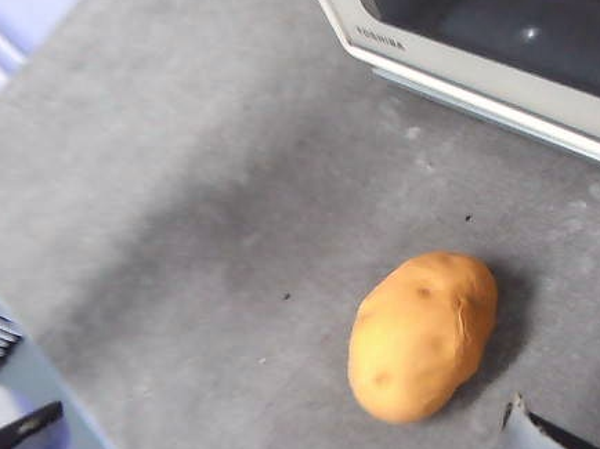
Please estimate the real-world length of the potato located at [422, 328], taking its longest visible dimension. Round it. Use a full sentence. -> The estimate for the length of the potato located at [422, 328] is 9 centimetres.
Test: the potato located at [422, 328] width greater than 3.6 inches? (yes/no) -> No.
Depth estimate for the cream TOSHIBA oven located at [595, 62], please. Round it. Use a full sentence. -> Along the camera's viewing axis, the cream TOSHIBA oven located at [595, 62] is 27 centimetres out.
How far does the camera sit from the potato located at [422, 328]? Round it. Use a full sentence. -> The potato located at [422, 328] lies at roughly 30 centimetres from the camera.
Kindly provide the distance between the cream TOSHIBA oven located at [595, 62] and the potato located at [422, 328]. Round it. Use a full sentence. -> The cream TOSHIBA oven located at [595, 62] and the potato located at [422, 328] sit about 14 centimetres from each other.
